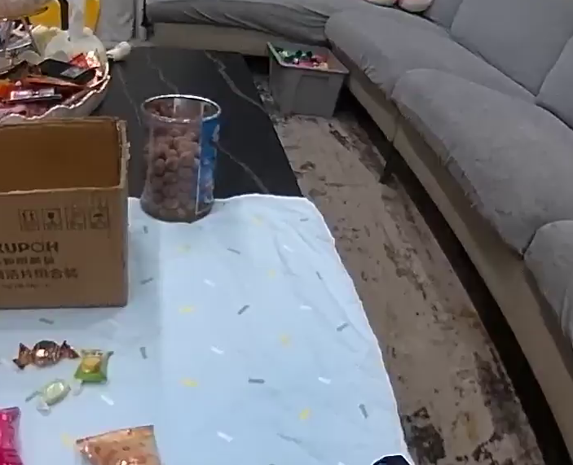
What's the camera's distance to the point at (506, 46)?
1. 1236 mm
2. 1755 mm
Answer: 2.
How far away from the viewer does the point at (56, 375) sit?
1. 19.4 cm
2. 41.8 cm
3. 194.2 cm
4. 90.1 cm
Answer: 2.
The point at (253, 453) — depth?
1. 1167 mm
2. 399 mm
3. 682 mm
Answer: 2.
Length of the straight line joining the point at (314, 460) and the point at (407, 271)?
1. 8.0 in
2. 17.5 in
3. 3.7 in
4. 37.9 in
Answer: 4.
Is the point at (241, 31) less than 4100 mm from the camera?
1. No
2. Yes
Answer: 2.
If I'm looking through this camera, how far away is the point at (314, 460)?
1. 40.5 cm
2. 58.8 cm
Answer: 1.
